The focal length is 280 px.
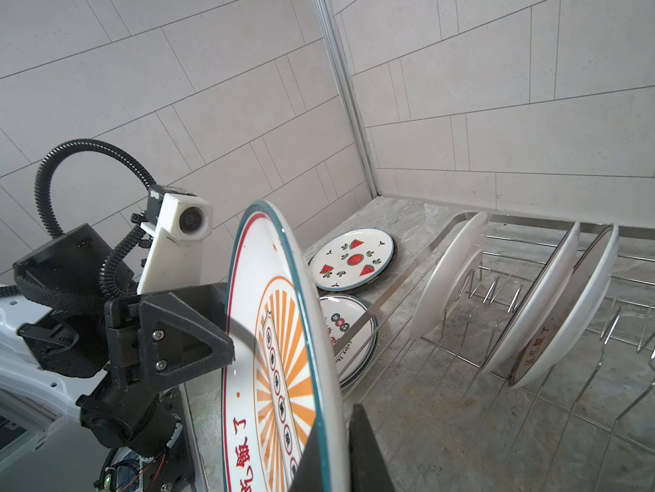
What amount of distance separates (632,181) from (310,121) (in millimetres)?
695

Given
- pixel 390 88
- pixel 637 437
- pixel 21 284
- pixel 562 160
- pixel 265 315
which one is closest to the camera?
pixel 265 315

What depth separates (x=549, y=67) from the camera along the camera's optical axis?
1.497ft

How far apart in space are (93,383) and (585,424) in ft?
1.93

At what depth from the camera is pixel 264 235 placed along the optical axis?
0.16 metres

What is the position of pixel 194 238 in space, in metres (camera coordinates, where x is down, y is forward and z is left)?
(-0.005, 0.235, 0.112)

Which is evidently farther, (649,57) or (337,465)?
(649,57)

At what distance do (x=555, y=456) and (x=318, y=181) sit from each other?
0.76 meters

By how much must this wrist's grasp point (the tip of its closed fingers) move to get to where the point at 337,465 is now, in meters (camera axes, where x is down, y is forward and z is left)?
(-0.009, -0.030, -0.001)

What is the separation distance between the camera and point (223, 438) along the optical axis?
0.698ft

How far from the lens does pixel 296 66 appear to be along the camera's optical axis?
29.98 inches

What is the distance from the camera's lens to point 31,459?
0.54m

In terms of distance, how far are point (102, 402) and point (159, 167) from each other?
469 millimetres

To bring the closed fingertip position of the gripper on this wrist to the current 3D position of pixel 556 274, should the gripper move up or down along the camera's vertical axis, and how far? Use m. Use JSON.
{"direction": "up", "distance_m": 0.034}

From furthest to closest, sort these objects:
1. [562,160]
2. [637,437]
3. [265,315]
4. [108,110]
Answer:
[108,110] > [562,160] > [637,437] > [265,315]

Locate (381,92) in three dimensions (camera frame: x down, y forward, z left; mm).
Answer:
(-375, 752, -142)

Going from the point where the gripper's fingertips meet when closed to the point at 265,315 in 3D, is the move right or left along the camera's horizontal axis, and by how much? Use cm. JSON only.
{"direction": "left", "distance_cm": 4.1}

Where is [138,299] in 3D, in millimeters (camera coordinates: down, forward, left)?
(38, 209, 142)

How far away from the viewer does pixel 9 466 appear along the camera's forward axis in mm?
544

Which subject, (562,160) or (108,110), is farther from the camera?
(108,110)

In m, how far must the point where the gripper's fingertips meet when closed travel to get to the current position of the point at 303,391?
0.03

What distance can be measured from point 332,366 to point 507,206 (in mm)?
693

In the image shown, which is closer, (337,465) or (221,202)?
(337,465)

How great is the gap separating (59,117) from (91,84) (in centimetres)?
8.5

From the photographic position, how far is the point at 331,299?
53.6cm

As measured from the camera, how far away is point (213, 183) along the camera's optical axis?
713 mm

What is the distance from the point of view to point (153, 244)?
0.22m
